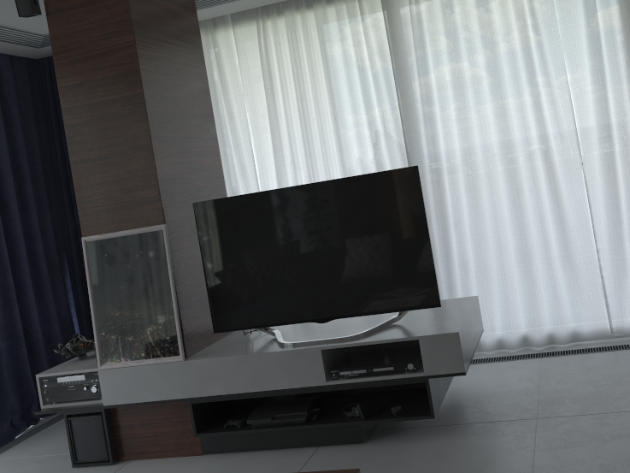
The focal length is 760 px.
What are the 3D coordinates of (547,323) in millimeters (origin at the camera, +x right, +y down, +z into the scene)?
(1506, 564, 4875)

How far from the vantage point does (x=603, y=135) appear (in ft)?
15.0

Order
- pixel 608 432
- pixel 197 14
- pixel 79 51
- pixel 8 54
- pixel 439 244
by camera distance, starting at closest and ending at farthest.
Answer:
pixel 608 432 → pixel 79 51 → pixel 197 14 → pixel 439 244 → pixel 8 54

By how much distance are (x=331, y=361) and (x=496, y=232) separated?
165 centimetres

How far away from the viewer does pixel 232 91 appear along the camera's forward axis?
212 inches

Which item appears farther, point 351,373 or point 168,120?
point 168,120

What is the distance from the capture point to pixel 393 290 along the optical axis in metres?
3.77

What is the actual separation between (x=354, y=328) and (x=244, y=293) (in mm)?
601

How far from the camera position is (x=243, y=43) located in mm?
5306

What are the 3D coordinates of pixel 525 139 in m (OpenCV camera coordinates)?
(1.35, -0.62, 4.75)

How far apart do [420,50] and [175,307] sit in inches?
90.2

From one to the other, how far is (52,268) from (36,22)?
6.08ft

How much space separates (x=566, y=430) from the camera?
3430 mm

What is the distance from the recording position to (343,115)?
5.14 m

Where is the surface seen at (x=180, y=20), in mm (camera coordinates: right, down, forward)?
(-789, -1265, 4399)

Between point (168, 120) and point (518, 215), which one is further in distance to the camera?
point (518, 215)

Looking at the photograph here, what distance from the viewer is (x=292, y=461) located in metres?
3.70

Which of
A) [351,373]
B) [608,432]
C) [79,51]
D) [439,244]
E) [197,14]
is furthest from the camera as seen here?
[439,244]

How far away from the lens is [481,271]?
16.1ft

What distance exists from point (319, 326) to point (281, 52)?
2.06m

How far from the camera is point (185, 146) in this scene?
427cm

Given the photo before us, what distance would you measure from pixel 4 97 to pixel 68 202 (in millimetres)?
883

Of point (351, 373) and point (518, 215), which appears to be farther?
point (518, 215)
